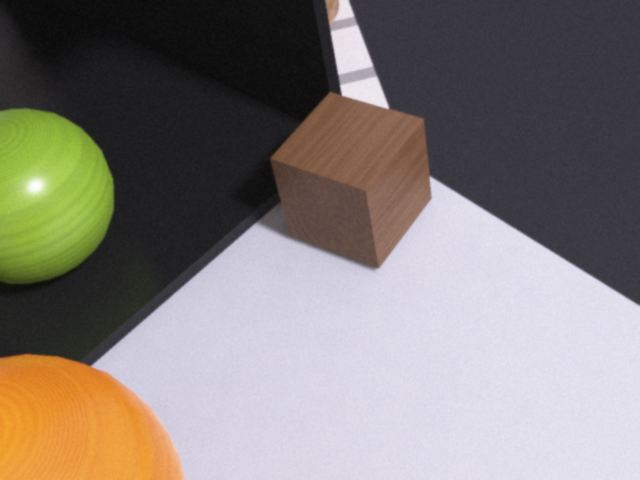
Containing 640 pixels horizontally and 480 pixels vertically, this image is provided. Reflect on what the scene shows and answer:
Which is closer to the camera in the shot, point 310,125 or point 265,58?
point 310,125

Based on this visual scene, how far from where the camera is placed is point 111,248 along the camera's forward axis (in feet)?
1.219

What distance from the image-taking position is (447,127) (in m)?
1.393

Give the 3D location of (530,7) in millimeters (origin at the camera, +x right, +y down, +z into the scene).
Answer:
(320, -354, 1551)

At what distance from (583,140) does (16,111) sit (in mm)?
1087

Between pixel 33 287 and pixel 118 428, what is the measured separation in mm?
132

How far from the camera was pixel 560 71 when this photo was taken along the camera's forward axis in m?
1.437

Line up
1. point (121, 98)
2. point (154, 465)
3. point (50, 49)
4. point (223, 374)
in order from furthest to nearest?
point (50, 49) > point (121, 98) > point (223, 374) > point (154, 465)

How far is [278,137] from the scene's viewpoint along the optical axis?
0.400 metres

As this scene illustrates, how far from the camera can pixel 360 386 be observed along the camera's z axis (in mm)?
323

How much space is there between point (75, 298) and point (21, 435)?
0.125 m

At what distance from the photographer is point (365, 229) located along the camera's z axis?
0.340 metres

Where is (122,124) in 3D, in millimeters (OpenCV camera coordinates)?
(-82, -48, 421)

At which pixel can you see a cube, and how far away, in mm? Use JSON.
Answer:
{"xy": [353, 178], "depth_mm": 330}

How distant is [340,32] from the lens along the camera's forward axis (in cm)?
45.2

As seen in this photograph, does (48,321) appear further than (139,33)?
No

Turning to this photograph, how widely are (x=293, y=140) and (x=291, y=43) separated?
1.83 inches

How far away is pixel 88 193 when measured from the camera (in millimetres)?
339
